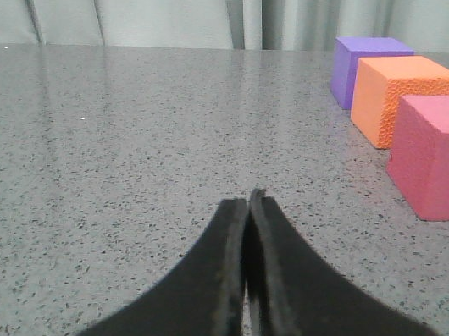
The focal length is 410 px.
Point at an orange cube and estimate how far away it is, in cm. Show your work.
Position in the image: (385, 78)
Edges: (352, 120), (429, 60)
Span in the image = sqrt((429 - 352)**2 + (120 - 60)**2) = 98 px
Physical span ~ 8.2 cm
Distance = focal length * physical span / span in the image = 410 * 8.2 / 98 = 34.3 cm
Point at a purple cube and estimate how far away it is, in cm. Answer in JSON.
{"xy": [350, 48], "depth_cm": 39.8}
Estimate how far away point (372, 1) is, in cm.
61.8
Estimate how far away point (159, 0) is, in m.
0.610
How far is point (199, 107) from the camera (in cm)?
41.3
